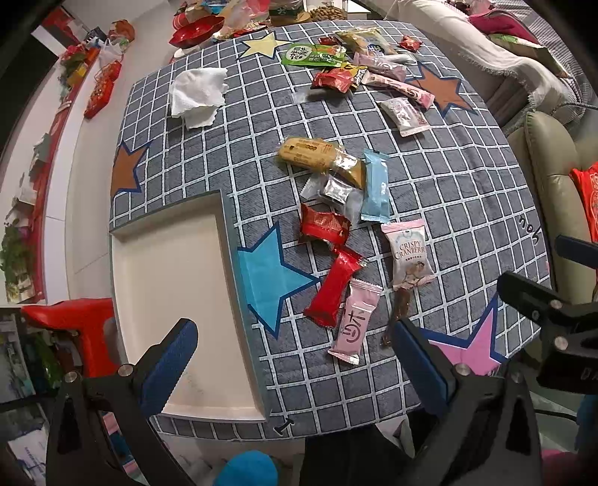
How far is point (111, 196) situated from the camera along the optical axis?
1.078 feet

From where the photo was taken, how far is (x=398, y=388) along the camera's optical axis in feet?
0.81

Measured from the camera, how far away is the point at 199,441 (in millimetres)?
260

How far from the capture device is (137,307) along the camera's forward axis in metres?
0.30

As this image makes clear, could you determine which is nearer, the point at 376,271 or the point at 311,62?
the point at 376,271

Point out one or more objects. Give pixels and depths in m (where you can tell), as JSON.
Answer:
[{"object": "pink bar", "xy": [354, 322], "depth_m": 0.255}, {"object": "white napkin", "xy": [198, 94], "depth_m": 0.285}, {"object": "white tray", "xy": [168, 284], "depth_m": 0.294}, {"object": "red bar", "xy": [335, 286], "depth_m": 0.258}, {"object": "Crispy Cranberry pack", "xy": [409, 252], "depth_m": 0.251}, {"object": "red stool", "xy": [71, 318]}]

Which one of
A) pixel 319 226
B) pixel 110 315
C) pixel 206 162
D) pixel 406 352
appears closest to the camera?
pixel 406 352

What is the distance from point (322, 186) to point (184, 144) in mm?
247

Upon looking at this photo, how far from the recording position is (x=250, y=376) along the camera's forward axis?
0.880ft

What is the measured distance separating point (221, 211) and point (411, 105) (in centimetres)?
33.1

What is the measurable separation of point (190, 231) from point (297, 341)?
20.6 centimetres

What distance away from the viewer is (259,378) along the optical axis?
10.03 inches

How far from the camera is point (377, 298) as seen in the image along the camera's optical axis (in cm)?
26.2

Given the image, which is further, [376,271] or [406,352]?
[376,271]

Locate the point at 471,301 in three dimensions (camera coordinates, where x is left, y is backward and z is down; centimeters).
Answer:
(-25.1, -25.0, 6.6)

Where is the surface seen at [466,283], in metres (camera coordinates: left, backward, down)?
(-0.240, -0.254, 0.039)

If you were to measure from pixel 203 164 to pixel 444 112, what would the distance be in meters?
0.42

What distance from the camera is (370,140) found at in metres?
0.29
